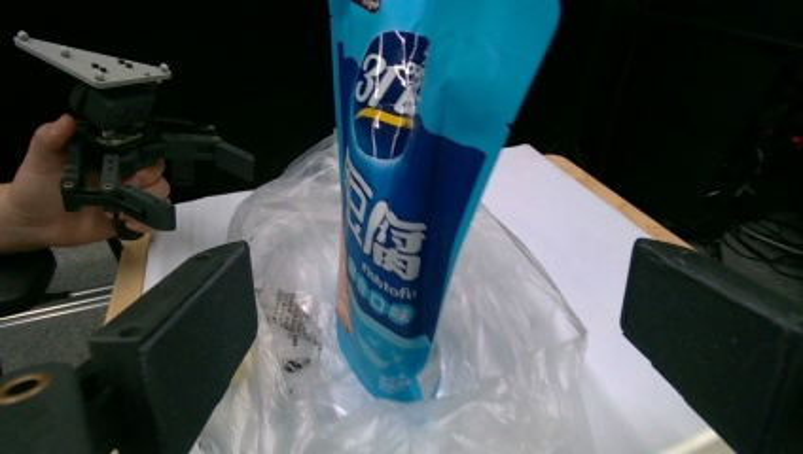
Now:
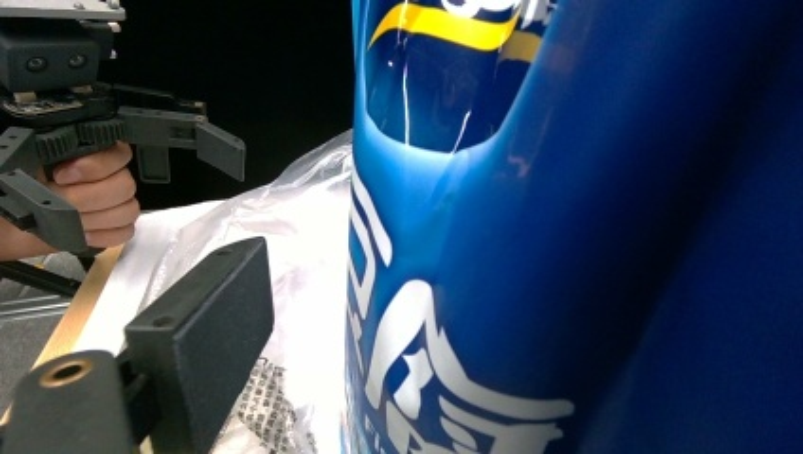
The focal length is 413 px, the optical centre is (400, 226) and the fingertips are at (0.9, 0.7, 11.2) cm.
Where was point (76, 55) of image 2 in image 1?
[141, 104]
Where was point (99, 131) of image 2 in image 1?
[152, 152]
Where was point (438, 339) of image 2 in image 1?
[390, 214]
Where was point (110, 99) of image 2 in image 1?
[154, 128]
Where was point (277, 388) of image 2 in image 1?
[294, 305]
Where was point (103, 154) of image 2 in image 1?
[151, 167]
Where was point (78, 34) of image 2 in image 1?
[143, 91]
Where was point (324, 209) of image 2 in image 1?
[312, 192]
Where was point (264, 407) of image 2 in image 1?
[288, 313]
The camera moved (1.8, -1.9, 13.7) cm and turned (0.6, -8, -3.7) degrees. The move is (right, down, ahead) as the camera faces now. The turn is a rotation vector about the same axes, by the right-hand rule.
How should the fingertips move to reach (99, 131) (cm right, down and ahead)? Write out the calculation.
In image 1: (152, 152)
Lens distortion: small
Corrected for the turn = (152, 152) rotated by (-0.6, 8, 3.7) degrees = (230, 148)
Parallax in x = 230 - 99 = 131 px
Pixels from centre = 230 - 400 = -170 px
Depth = (focal length · move right - pixels from centre · move ahead) / parallax = (413 · 1.8 - (-170) · 13.7) / 131 = (743.4 - (-2329)) / 131 = 3072.4 / 131 = 23.5 cm
Right of the camera ≈ -17.4 cm
Down from the camera ≈ -5.5 cm
From the fingertips = (right, down, depth) - fingertips = (-17.4, -5.5, 23.5) - (0.9, 0.7, 11.2) = (-18.3, -6.2, 12.3) cm
If I closed now, would that point be between the fingertips? no
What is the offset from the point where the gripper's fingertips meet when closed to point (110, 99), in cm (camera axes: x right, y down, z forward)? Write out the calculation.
In image 1: (154, 128)
Lens distortion: small
Corrected for the turn = (154, 128) rotated by (-0.6, 8, 3.7) degrees = (233, 126)
Parallax in x = 233 - 110 = 123 px
Pixels from centre = 233 - 400 = -167 px
Depth = (focal length · move right - pixels from centre · move ahead) / parallax = (413 · 1.8 - (-167) · 13.7) / 123 = (743.4 - (-2287.9)) / 123 = 3031.3 / 123 = 24.6 cm
Right of the camera ≈ -17.5 cm
Down from the camera ≈ -7.7 cm
From the fingertips = (right, down, depth) - fingertips = (-17.5, -7.7, 24.6) - (0.9, 0.7, 11.2) = (-18.4, -8.4, 13.4) cm
If I closed now, would that point be between the fingertips? no
